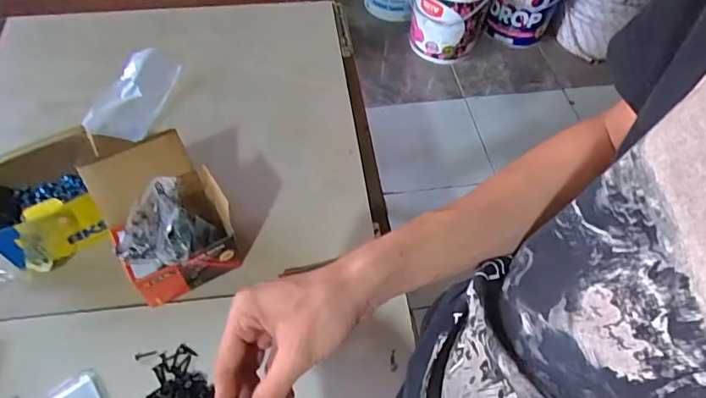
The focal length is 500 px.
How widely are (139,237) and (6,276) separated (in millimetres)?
213

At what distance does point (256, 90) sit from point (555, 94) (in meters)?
1.50

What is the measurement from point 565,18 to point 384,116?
87.6 centimetres

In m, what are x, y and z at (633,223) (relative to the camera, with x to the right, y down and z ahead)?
(0.133, 0.012, 0.236)

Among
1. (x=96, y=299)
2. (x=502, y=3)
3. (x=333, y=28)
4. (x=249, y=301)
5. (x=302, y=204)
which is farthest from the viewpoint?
(x=502, y=3)

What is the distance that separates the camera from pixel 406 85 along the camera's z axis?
202.5 cm

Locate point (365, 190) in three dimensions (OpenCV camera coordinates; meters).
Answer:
(0.018, -0.013, 0.745)

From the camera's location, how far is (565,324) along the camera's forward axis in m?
0.25

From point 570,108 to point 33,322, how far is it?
73.70 inches

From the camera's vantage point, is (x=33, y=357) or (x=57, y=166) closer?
(x=33, y=357)

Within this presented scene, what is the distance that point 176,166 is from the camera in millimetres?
600

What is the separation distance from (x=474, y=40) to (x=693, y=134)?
1.90m

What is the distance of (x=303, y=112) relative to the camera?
31.05 inches

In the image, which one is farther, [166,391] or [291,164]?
[291,164]

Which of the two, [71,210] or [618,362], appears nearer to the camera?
[618,362]

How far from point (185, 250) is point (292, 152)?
10.23 inches

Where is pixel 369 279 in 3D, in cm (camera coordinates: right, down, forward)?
(1.1, 5.4, 33.4)

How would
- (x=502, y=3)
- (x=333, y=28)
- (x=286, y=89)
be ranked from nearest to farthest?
(x=286, y=89) → (x=333, y=28) → (x=502, y=3)

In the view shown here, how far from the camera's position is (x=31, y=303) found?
62.3 centimetres

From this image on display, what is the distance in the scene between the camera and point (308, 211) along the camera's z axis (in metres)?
0.72

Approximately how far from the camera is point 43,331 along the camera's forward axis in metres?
0.59

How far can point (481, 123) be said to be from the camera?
1.82 m

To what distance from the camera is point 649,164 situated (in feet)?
0.74
